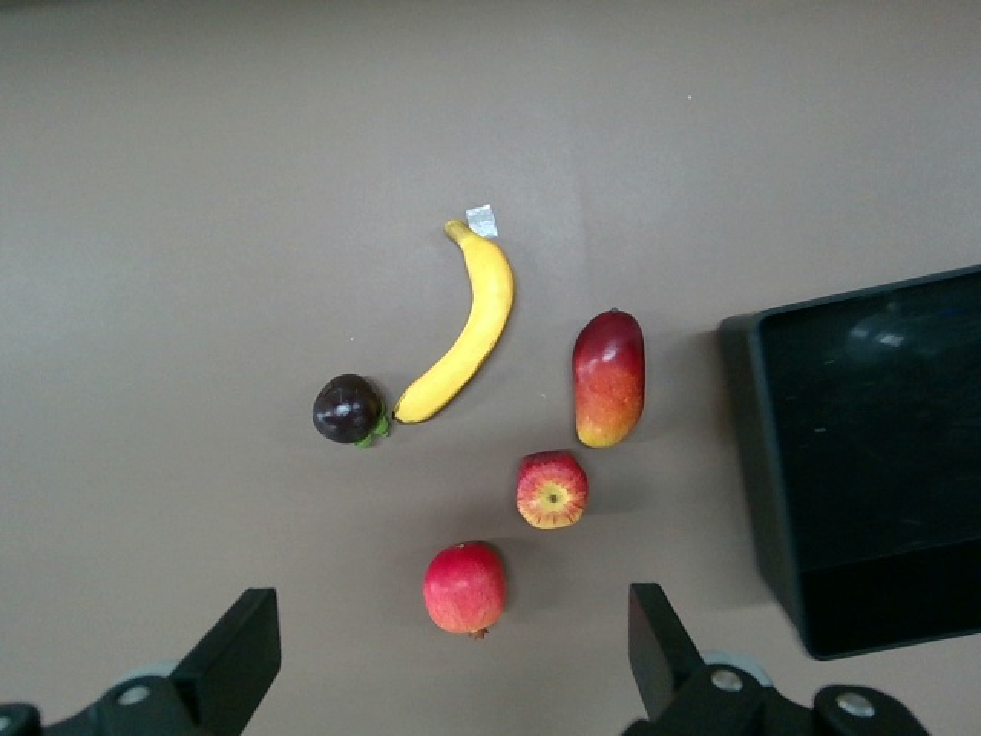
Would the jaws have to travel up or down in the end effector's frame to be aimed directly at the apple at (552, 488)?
For pointing at the apple at (552, 488), the required vertical shift in the gripper frame is down.
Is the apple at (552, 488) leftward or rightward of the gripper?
With respect to the fingers, the apple at (552, 488) is located on the right.
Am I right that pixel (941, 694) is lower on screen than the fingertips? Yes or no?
Yes.
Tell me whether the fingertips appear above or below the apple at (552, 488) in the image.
In the image, the fingertips are below the apple at (552, 488).
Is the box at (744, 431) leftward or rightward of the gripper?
With respect to the fingers, the box at (744, 431) is located on the right.
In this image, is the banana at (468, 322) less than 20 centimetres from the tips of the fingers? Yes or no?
no
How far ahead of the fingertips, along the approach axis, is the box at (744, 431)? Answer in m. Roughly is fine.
The forward offset of the box at (744, 431) from the gripper's fingertips along the gripper's axis is 0.36 metres.
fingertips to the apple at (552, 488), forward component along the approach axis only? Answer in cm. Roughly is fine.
In the pointing direction, the distance still to close between the jaws and the apple at (552, 488) is 34 centimetres.
